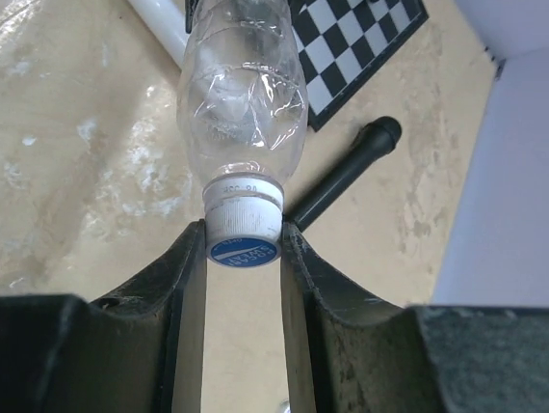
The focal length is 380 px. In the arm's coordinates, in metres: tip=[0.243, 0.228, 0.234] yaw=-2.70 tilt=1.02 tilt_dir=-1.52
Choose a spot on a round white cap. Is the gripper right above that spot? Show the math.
Round white cap: at (244, 206)
Where the gripper would land: (244, 232)
Error right in the image ~ -0.009 m
Error up in the image ~ 0.011 m
Image right, in the arm's axes = (cos(yaw), sin(yaw)) = (cos(-2.70), sin(-2.70)) = (-0.904, -0.427)
Image up, in the arm's axes = (-sin(yaw), cos(yaw)) = (0.427, -0.904)
Move = error right * image right + error up * image up = -0.009 * (-0.904, -0.427) + 0.011 * (0.427, -0.904) = (0.013, -0.006) m
New position = tip + move = (0.243, 0.228) + (0.013, -0.006) = (0.256, 0.222) m
Distance to move = sqrt(0.013**2 + (-0.006)**2) = 0.014 m
Lined up (within 0.02 m)? 0.014 < 0.02, so yes
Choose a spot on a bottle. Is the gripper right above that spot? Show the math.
Bottle: at (242, 106)
Where the gripper would land: (244, 232)
Error right in the image ~ -0.005 m
Error up in the image ~ 0.049 m
Image right, in the arm's axes = (cos(yaw), sin(yaw)) = (cos(-2.70), sin(-2.70)) = (-0.904, -0.427)
Image up, in the arm's axes = (-sin(yaw), cos(yaw)) = (0.427, -0.904)
Move = error right * image right + error up * image up = -0.005 * (-0.904, -0.427) + 0.049 * (0.427, -0.904) = (0.025, -0.042) m
New position = tip + move = (0.243, 0.228) + (0.025, -0.042) = (0.268, 0.186) m
Distance to move = sqrt(0.025**2 + (-0.042)**2) = 0.049 m
Lined up (within 0.02 m)? 0.049 >= 0.02, so no
